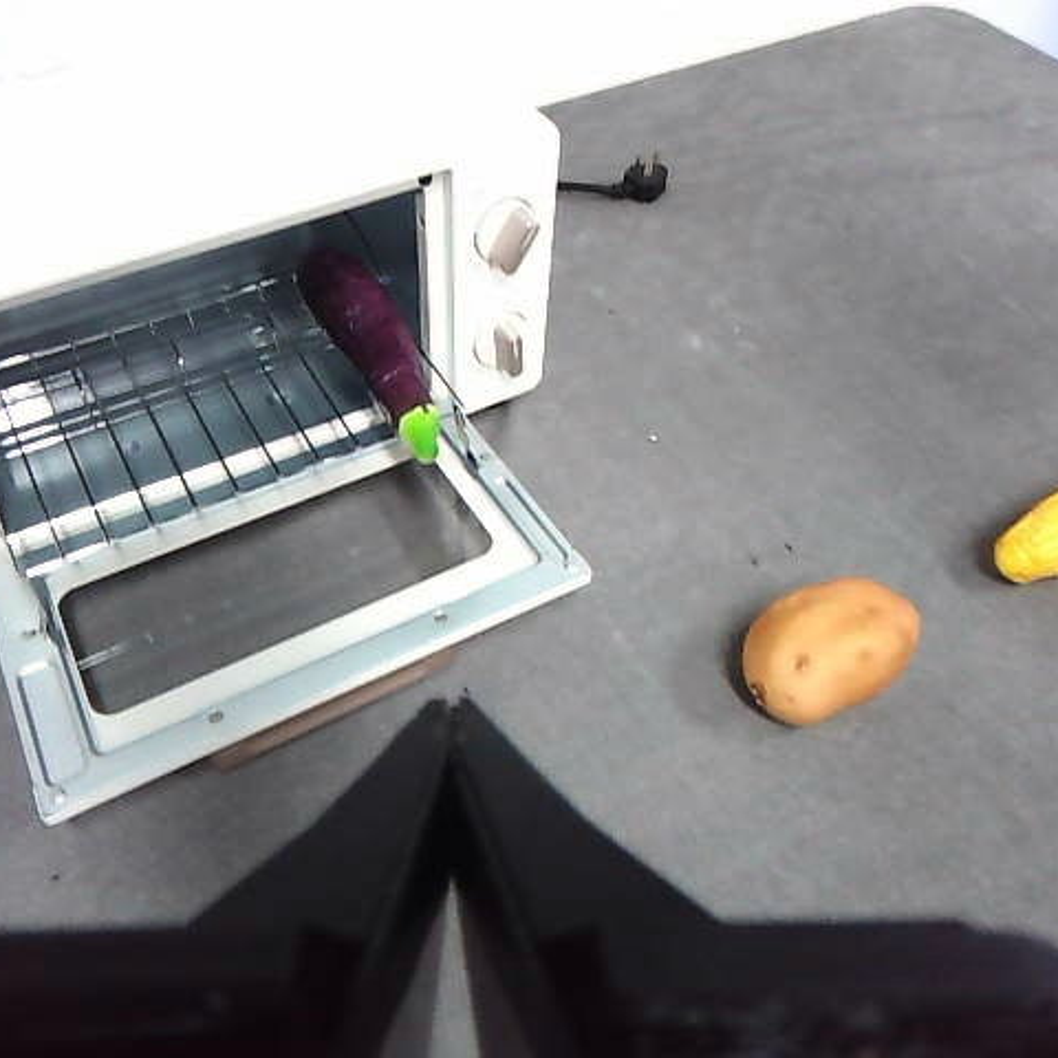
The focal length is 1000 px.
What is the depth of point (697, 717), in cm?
52.5
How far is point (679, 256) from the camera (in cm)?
78.0
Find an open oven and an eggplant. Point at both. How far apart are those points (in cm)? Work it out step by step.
Open oven: at (166, 133), depth: about 51.0 cm
Eggplant: at (369, 331), depth: about 55.0 cm
Offset in the image plane: about 13.5 cm
Depth offset = 55.0 - 51.0 = 4.0 cm
Straight-line distance = sqrt(offset in the image plane^2 + depth offset^2) = sqrt(13.5^2 + 4.0^2) = 14.1 cm
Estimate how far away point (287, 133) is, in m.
0.506
